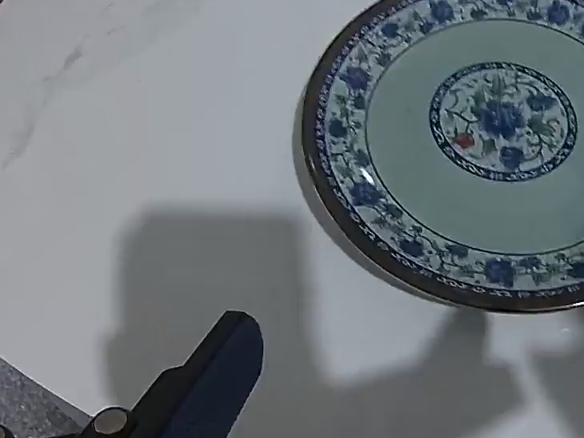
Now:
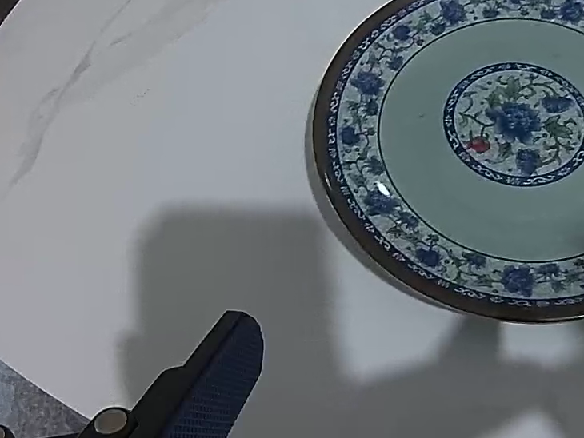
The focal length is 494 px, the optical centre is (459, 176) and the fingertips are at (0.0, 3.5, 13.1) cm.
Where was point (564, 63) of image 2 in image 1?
[549, 64]
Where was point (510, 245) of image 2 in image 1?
[492, 238]
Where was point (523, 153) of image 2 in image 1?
[507, 150]
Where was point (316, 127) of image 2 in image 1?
[304, 119]
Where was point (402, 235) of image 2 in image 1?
[386, 225]
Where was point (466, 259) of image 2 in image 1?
[448, 250]
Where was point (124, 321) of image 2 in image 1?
[107, 320]
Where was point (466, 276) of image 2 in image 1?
[448, 267]
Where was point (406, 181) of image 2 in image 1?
[392, 173]
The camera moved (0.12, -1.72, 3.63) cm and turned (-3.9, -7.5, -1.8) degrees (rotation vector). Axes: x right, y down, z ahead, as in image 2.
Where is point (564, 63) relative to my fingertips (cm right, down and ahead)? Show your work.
Same point in image 1: (549, 64)
Lens distortion: too large to triangulate
Estimated depth ≈ 25.6 cm
Right of the camera ≈ 5.7 cm
Down from the camera ≈ -6.1 cm
Offset = (right, down, depth) − fingertips = (5.7, -6.1, 25.6) − (0.0, 3.5, 13.1) = (5.7, -9.6, 12.5) cm
Would closing now pinch that exact spot? no
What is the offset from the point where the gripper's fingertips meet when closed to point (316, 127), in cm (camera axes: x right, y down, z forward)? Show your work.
Same point in image 1: (304, 119)
Lens distortion: too large to triangulate
Estimated depth ≈ 21.7 cm
Right of the camera ≈ -6.5 cm
Down from the camera ≈ -2.2 cm
Offset = (right, down, depth) − fingertips = (-6.5, -2.2, 21.7) − (0.0, 3.5, 13.1) = (-6.5, -5.7, 8.6) cm
Would closing now pinch that exact spot? no
